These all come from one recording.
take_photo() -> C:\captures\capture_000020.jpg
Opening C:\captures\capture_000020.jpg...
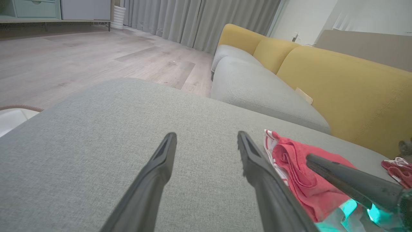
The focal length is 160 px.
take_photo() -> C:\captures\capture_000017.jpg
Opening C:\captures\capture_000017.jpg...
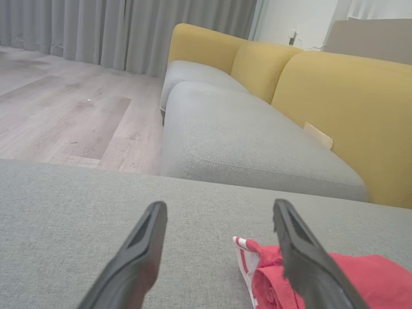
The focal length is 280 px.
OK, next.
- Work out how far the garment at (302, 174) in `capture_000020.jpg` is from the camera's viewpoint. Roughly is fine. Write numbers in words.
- Two hundred twenty-one millimetres
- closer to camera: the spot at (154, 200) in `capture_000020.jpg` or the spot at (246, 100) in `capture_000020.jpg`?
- The spot at (154, 200) in `capture_000020.jpg`
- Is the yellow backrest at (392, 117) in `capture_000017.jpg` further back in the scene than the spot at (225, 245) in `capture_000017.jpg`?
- Yes
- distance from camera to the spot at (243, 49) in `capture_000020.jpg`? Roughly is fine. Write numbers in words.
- Two thousand seven hundred seven millimetres
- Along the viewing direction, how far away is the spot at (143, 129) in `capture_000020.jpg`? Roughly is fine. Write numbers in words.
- Two hundred seventy-two millimetres
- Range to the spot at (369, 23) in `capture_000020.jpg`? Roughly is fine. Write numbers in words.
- One thousand three hundred forty-one millimetres
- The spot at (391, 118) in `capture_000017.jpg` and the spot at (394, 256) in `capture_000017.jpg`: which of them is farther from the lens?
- The spot at (391, 118) in `capture_000017.jpg`
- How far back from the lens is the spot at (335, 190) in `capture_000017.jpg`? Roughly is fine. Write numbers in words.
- Seven hundred nineteen millimetres
